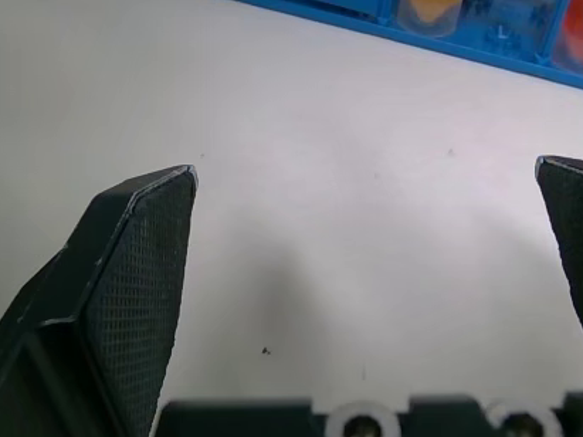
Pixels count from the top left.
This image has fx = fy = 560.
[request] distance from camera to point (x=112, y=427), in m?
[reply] About 0.071 metres.
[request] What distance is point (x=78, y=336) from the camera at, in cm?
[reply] About 6.3 centimetres.
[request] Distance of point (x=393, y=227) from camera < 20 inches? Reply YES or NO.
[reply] YES.
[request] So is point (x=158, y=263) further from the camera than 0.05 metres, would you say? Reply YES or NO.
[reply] YES.
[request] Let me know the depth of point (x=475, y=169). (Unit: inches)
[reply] About 7.3 inches.
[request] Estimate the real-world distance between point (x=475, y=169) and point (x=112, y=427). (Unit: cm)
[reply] About 14.9 centimetres.
